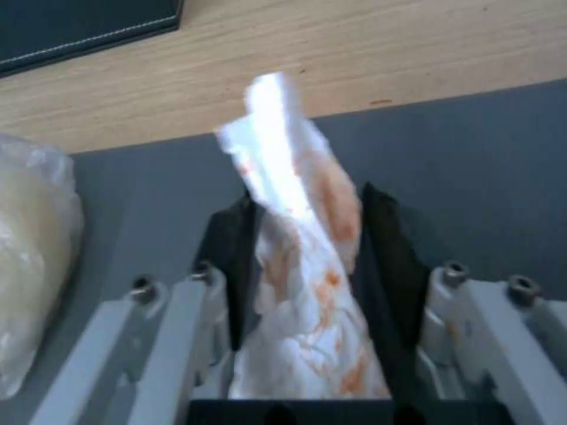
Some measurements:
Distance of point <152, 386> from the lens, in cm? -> 5.6 centimeters
